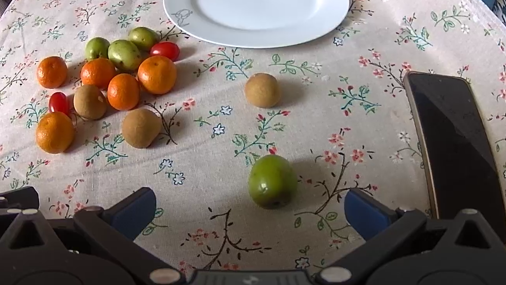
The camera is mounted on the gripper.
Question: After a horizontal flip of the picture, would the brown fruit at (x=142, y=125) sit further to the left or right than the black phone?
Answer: right

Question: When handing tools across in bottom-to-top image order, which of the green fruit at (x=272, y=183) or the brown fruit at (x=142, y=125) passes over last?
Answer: the brown fruit

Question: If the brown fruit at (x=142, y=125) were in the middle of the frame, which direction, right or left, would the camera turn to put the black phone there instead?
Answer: right

